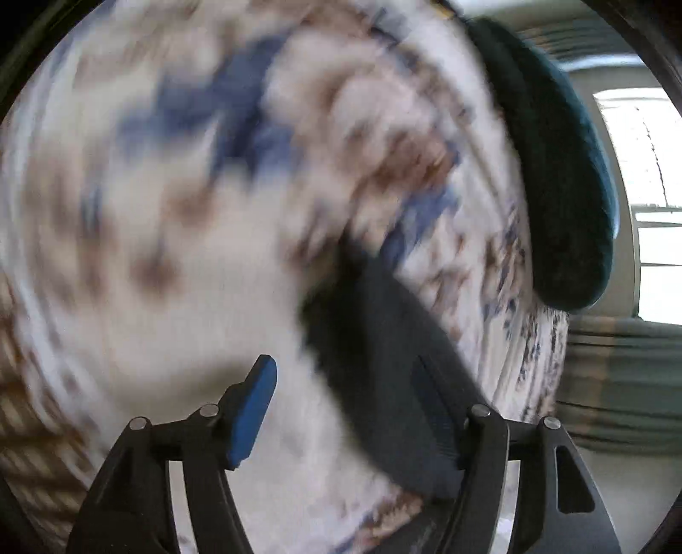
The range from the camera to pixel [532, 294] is 45 cm.
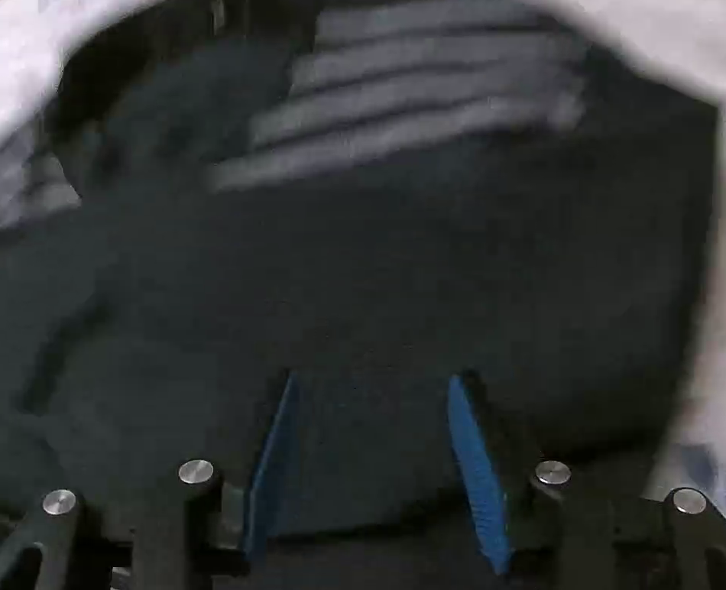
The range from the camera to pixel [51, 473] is 16 cm.
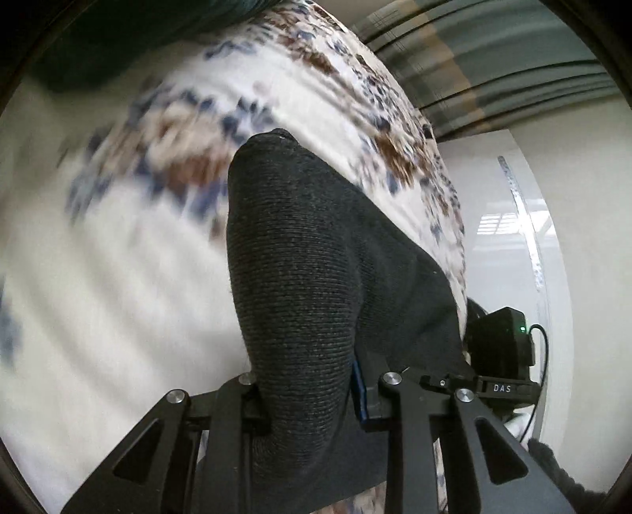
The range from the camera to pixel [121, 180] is 13 cm.
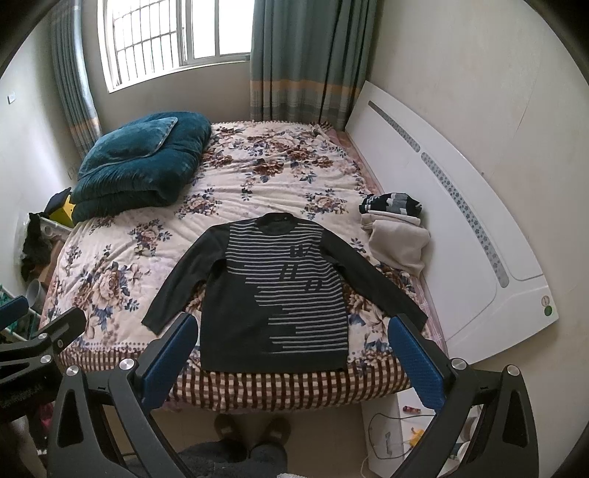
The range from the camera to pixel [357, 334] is 70 cm.
